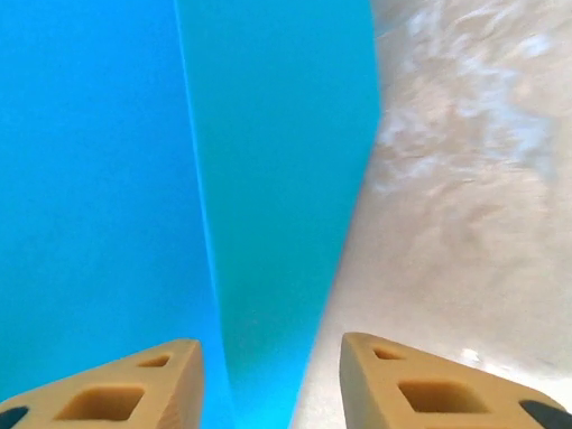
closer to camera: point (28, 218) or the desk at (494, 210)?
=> The desk at (494, 210) is the nearer one.
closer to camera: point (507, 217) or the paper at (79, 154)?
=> Point (507, 217) is the nearer one.
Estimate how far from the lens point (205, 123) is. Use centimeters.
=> Point (205, 123) sits about 10.9 cm away.
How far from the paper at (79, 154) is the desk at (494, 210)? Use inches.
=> That's roughly 4.6 in.
